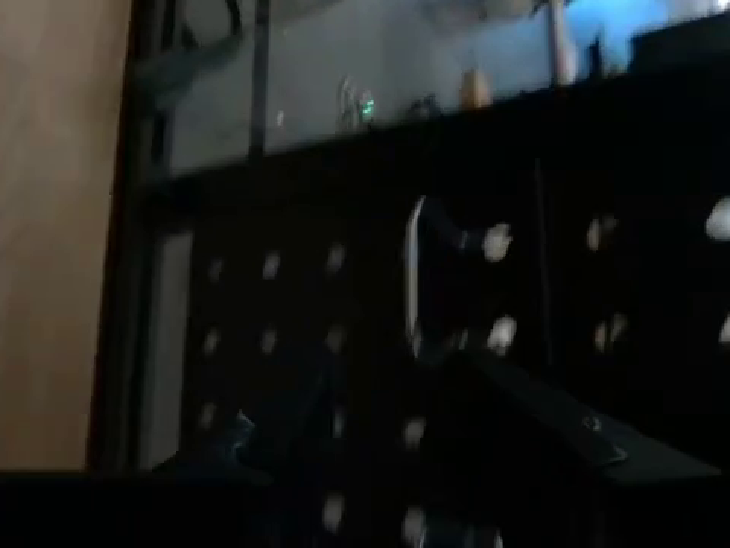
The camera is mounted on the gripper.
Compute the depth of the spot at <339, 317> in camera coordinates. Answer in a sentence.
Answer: Measured from the camera, the spot at <339, 317> is 19.9 centimetres away.
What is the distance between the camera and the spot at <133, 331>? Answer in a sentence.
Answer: Along the camera's viewing axis, the spot at <133, 331> is 23.2 centimetres out.
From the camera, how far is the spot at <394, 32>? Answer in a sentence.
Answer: The camera sees the spot at <394, 32> at a depth of 255.0 centimetres.
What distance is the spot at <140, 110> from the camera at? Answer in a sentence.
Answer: The distance from the camera to the spot at <140, 110> is 24.9 centimetres.
